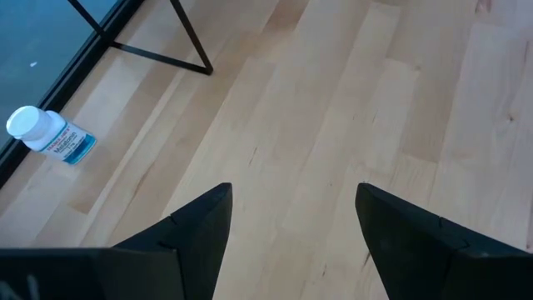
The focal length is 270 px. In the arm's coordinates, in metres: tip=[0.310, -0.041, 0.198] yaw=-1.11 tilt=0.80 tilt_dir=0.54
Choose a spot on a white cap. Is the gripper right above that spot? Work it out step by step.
White cap: pixel (28, 122)
Going straight down, the gripper lands at: (294, 250)
Offset right in the image ≈ -0.300 m
Offset up in the image ≈ 0.133 m
Image right, in the arm's axes = (cos(yaw), sin(yaw)) = (cos(-1.11), sin(-1.11)) = (0.445, -0.896)
Image up, in the arm's axes = (-sin(yaw), cos(yaw)) = (0.896, 0.445)
Move = offset right × image right + offset up × image up = -0.300 × (0.445, -0.896) + 0.133 × (0.896, 0.445) = (-0.014, 0.328) m
Target = tip + move = (0.310, -0.041) + (-0.014, 0.328) = (0.296, 0.287) m
Distance to move = √((-0.014)² + 0.328²) = 0.328 m
Lined up (within 0.02 m)? 0.328 ≥ 0.02, so no
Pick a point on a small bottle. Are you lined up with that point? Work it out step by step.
Small bottle: pixel (51, 136)
Going straight down, the gripper lands at: (294, 250)
Offset right in the image ≈ -0.290 m
Offset up in the image ≈ 0.127 m
Image right, in the arm's axes = (cos(yaw), sin(yaw)) = (cos(-1.11), sin(-1.11)) = (0.445, -0.896)
Image up, in the arm's axes = (-sin(yaw), cos(yaw)) = (0.896, 0.445)
Move = offset right × image right + offset up × image up = -0.290 × (0.445, -0.896) + 0.127 × (0.896, 0.445) = (-0.015, 0.316) m
Target = tip + move = (0.310, -0.041) + (-0.015, 0.316) = (0.295, 0.275) m
Distance to move = √((-0.015)² + 0.316²) = 0.316 m
Lined up (within 0.02 m)? 0.316 ≥ 0.02, so no
